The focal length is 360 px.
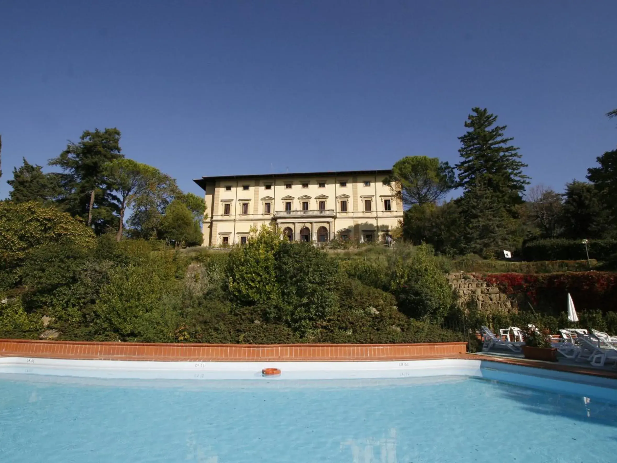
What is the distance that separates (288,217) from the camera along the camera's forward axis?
3329 cm

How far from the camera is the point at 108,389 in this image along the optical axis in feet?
19.0

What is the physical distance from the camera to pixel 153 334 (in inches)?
298

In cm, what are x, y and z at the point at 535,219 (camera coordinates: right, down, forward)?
(1769, -93, 2821)

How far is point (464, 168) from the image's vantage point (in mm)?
26191

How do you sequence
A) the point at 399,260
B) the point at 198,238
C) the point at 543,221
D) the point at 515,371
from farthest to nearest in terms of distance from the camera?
the point at 198,238 > the point at 543,221 > the point at 399,260 > the point at 515,371

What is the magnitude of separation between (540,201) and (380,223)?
12.5 m

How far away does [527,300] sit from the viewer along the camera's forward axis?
36.7 ft

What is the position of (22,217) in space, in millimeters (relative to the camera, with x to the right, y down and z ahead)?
(-8545, -427, 10878)

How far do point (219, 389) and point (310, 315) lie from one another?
2.46m

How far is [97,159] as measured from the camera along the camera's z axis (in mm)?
27283

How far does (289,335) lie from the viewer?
24.4 feet

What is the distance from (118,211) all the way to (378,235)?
21360 millimetres

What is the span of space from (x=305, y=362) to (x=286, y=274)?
6.38 feet

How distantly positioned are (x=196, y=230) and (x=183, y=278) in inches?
889

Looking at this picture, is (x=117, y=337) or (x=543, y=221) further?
(x=543, y=221)

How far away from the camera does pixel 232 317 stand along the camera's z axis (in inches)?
303

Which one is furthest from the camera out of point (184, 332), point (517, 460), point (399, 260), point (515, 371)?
point (399, 260)

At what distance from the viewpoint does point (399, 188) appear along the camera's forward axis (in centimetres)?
3192

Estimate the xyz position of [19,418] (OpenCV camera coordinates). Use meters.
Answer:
(-3.53, 2.29, 4.45)

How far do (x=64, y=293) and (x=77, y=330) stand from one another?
1.00 metres

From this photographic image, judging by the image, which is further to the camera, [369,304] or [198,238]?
[198,238]

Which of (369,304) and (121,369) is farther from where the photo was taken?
(369,304)
